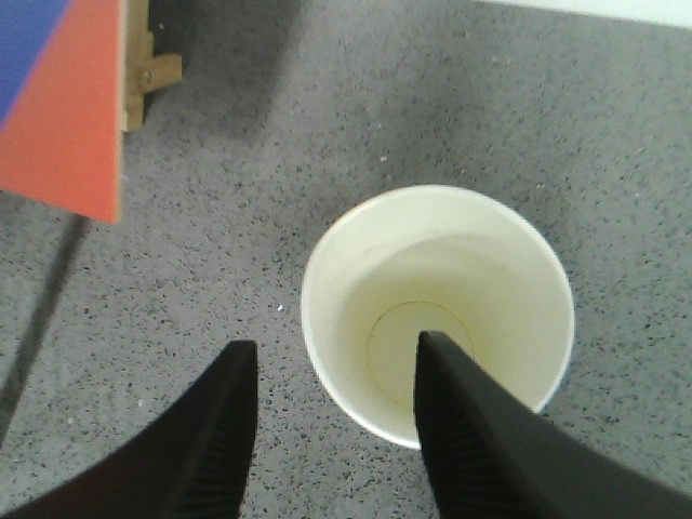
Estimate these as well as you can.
Question: Determine the distance from the spot at pixel <373, 190> to the spot at pixel <363, 61>.
A: 0.103 metres B: 0.069 metres
Answer: A

Question: Determine the distance from the spot at pixel <515, 155> to the spot at pixel <403, 261>.
A: 0.143 metres B: 0.094 metres C: 0.041 metres D: 0.062 metres
Answer: A

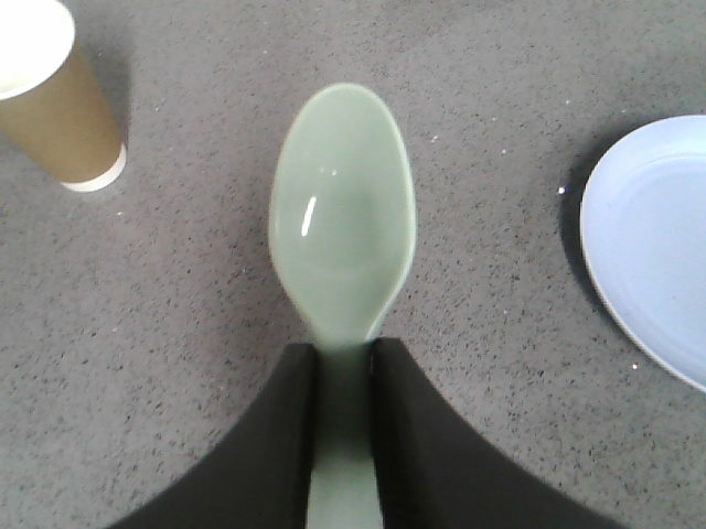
Question: Determine the distance from the spot at pixel <634, 88> to the spot at pixel <462, 150>.
A: 0.163 metres B: 0.496 metres C: 0.285 metres D: 0.864 metres
Answer: A

Question: Determine the distance from the spot at pixel <353, 355> to the spot at pixel <49, 276>.
A: 0.182 metres B: 0.368 metres C: 0.259 metres
Answer: B

